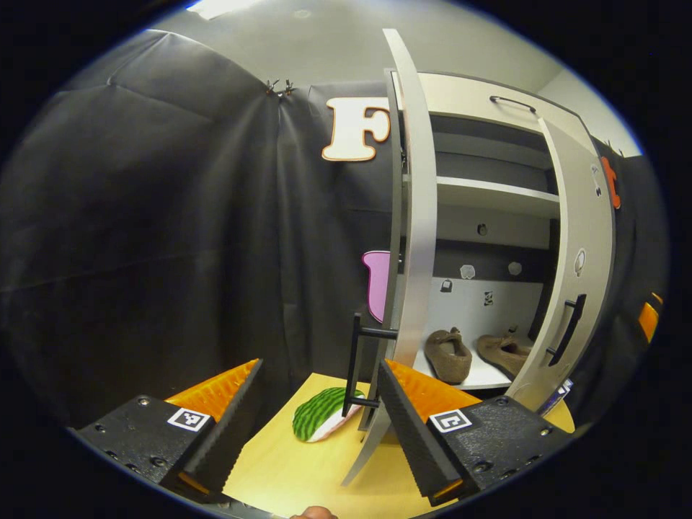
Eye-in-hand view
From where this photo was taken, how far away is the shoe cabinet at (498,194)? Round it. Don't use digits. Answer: Thirty-nine centimetres.
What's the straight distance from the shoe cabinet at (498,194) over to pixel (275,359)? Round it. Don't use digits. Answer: Ninety-three centimetres.
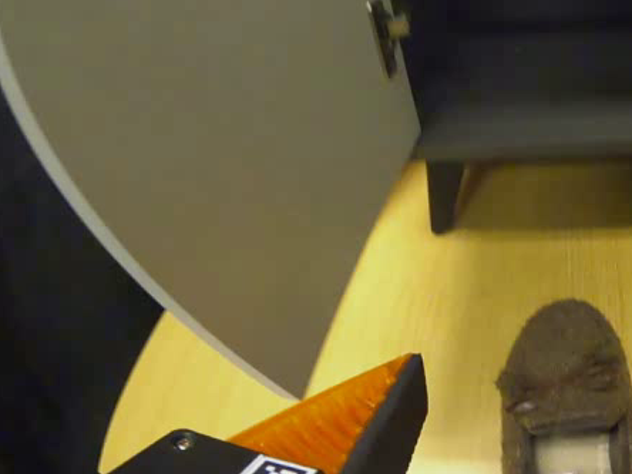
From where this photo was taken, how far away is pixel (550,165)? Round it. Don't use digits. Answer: Forty-six centimetres.
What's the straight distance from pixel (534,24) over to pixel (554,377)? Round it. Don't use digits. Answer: Forty-eight centimetres.
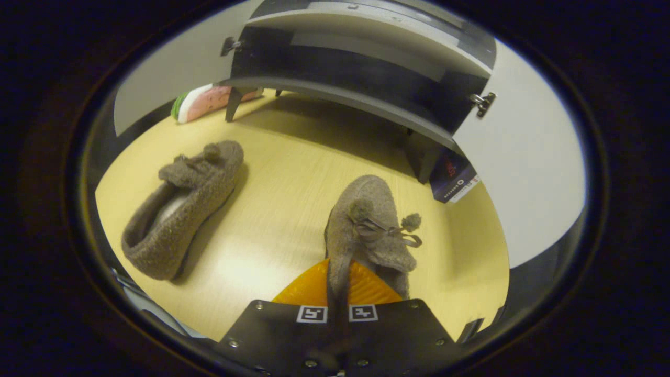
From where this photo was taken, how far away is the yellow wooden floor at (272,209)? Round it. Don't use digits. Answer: Twenty centimetres.
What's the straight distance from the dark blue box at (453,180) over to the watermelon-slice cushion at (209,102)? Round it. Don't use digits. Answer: Fifty-nine centimetres.
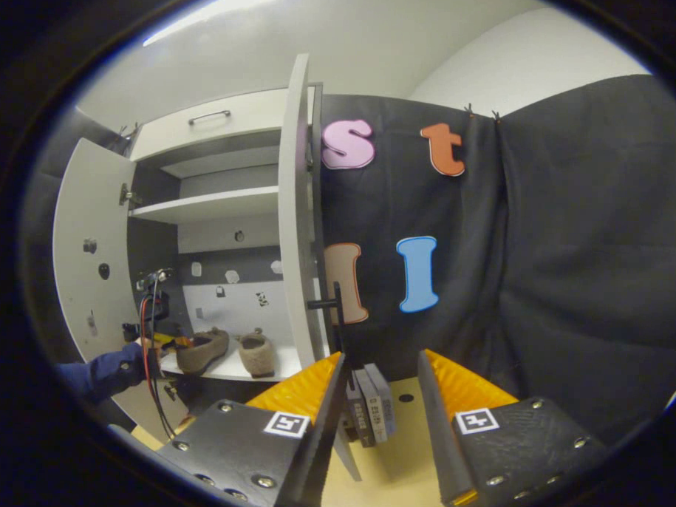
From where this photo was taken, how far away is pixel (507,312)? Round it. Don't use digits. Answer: Seventy-nine centimetres.
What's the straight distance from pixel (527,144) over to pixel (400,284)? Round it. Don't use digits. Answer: Eighty-six centimetres.
